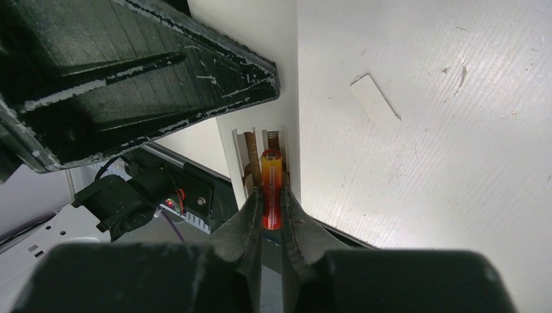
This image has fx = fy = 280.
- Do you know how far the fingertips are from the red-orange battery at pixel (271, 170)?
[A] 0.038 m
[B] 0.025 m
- [B] 0.025 m
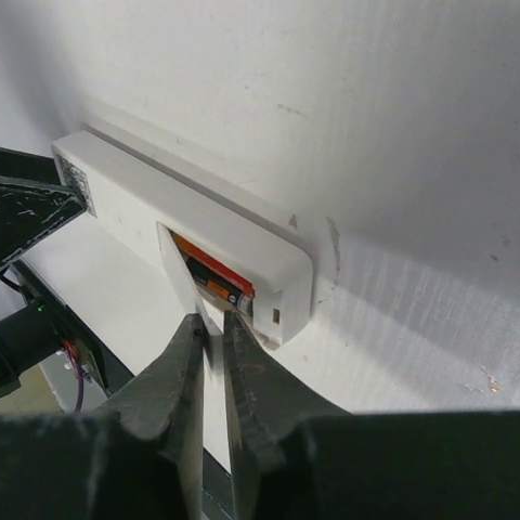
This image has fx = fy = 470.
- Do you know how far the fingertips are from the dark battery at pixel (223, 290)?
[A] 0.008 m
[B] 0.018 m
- [B] 0.018 m
